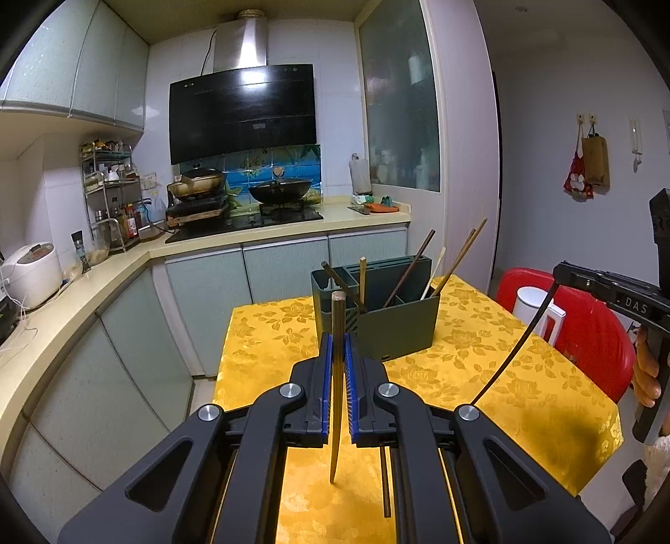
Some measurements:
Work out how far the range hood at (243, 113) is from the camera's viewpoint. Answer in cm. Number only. 113.1
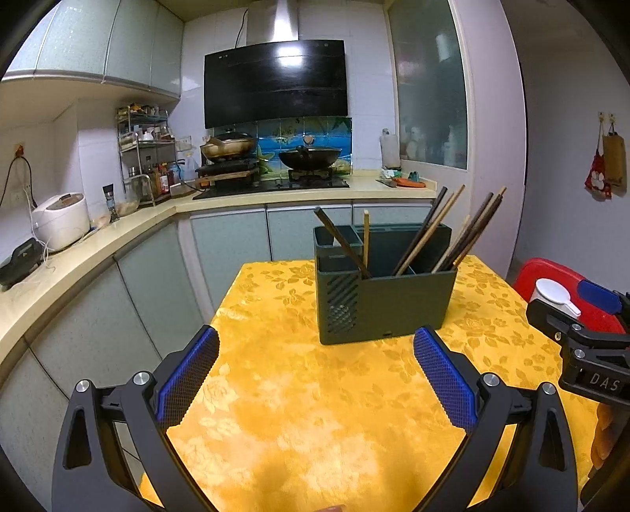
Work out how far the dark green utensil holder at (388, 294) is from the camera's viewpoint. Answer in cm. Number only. 31.7
